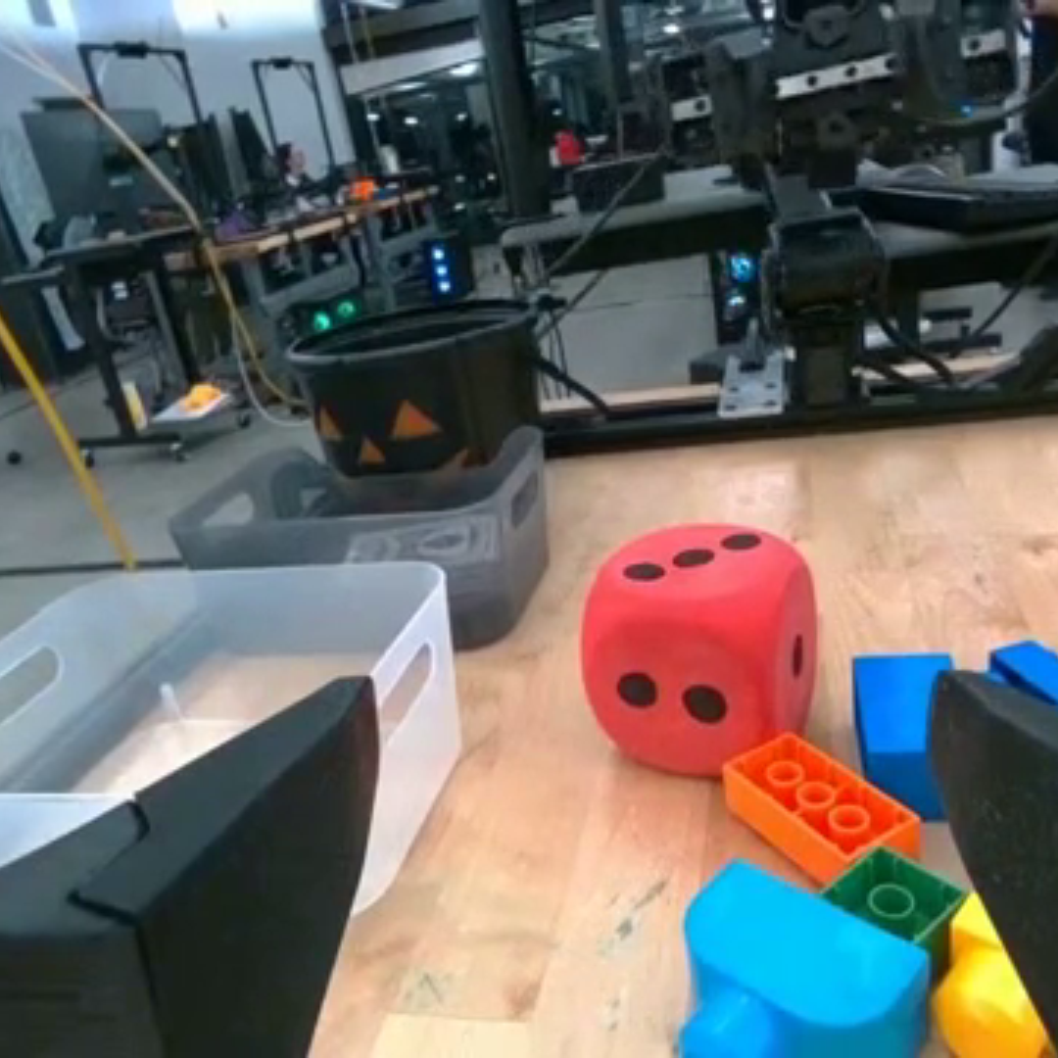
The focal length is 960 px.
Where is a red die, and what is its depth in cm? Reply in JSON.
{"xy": [703, 603], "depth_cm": 35.3}
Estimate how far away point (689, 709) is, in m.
0.364
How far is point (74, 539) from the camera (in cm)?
333.0
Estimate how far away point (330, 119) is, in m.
4.989
